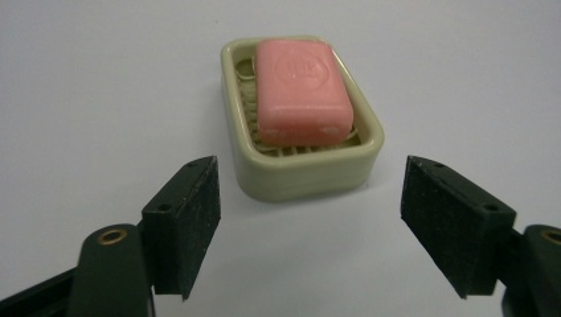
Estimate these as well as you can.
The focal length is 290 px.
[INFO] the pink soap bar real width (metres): 0.050
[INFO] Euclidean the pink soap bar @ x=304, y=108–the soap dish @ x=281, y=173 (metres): 0.037
